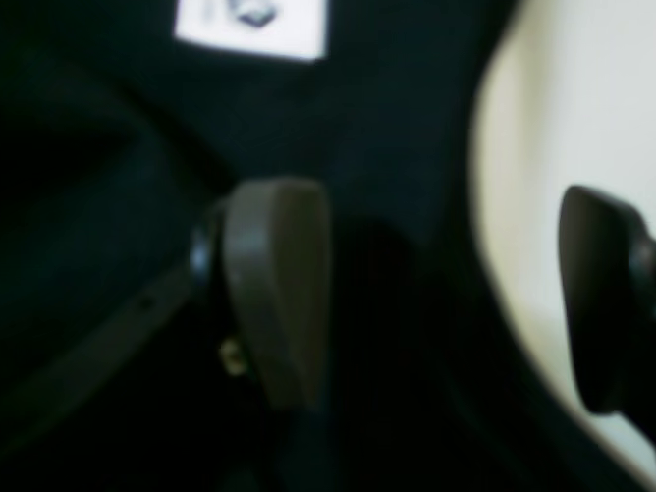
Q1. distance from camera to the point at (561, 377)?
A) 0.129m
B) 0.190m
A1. A

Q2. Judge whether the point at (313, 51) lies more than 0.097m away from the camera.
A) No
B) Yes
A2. B

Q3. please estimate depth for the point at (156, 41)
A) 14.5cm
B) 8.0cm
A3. A

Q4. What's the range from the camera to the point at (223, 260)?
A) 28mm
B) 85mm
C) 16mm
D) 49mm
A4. B

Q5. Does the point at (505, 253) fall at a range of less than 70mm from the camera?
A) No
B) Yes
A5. A

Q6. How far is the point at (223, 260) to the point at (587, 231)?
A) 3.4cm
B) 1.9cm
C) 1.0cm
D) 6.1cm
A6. D

